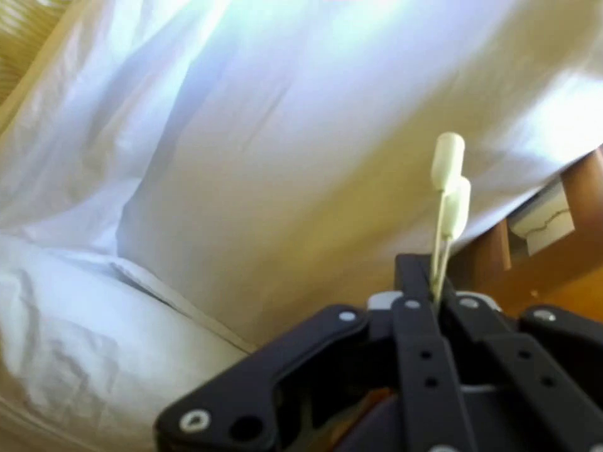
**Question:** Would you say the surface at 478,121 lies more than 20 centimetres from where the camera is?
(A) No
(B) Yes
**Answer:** (B)

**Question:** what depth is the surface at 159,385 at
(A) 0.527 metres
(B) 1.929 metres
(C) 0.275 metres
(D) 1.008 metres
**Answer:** (A)

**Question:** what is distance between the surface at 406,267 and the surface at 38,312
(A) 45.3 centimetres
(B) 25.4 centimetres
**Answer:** (A)

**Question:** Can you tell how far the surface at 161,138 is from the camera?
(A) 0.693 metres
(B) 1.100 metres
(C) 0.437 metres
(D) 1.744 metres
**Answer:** (C)

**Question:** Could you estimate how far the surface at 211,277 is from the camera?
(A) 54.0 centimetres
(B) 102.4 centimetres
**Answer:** (A)

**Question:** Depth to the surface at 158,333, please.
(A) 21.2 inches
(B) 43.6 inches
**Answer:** (A)

